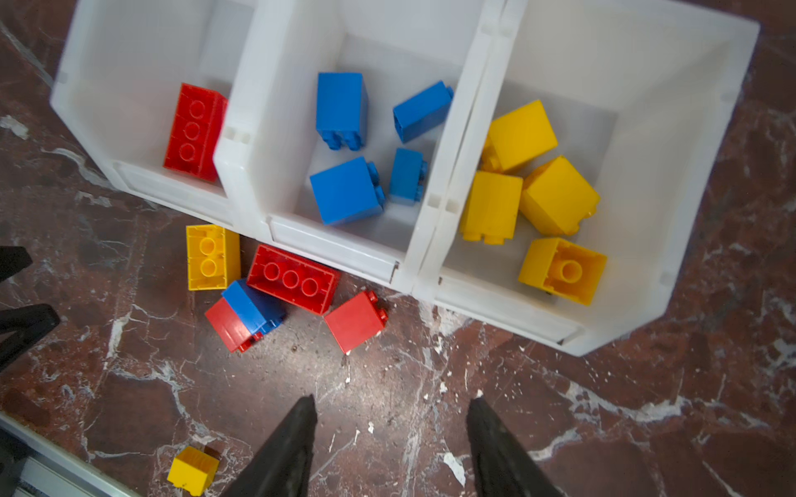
I want to add a text label beside the yellow brick at pixel x=520, y=137 on its side facing the gripper. Should it go to the left or right of the yellow brick at pixel x=520, y=137?
left

If you had to nudge the red lego at pixel x=283, y=275 into the gripper's reach, which direction, right or left, in the camera frame would you nudge it?
right

Which side of the photo, bottom or top, should a crop start from so that the blue lego at pixel x=349, y=194 disappears before the red lego at pixel x=283, y=275?
top

If you rotated this photo by 180 degrees, would the red lego at pixel x=283, y=275 be the higher of the two, compared with the yellow brick at pixel x=520, y=137?
yes

If the image gets a direction arrow showing which way the gripper must move to reach the yellow brick at pixel x=520, y=137, does it point left or right?
right

